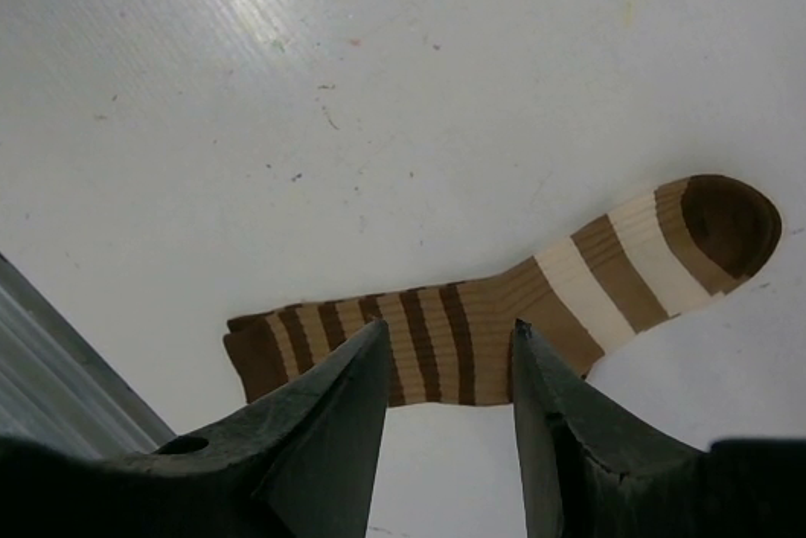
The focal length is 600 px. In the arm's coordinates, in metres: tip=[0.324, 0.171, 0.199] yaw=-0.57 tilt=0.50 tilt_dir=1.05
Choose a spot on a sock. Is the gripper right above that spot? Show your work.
Sock: at (666, 253)
Spot straight below the gripper: (473, 169)
Error right in the image ≈ 0.105 m
Error up in the image ≈ -0.044 m
Image right, in the arm's axes = (cos(yaw), sin(yaw)) = (cos(-0.57), sin(-0.57)) = (0.842, -0.540)
Image up, in the arm's axes = (-sin(yaw), cos(yaw)) = (0.540, 0.842)
Move = error right × image right + error up × image up = 0.105 × (0.842, -0.540) + (-0.044) × (0.540, 0.842) = (0.065, -0.094) m
Goal = tip + move = (0.324, 0.171) + (0.065, -0.094) = (0.389, 0.077) m
Length of the move = √(0.065² + (-0.094)²) = 0.114 m
Lined up (within 0.02 m)? 0.114 ≥ 0.02, so no
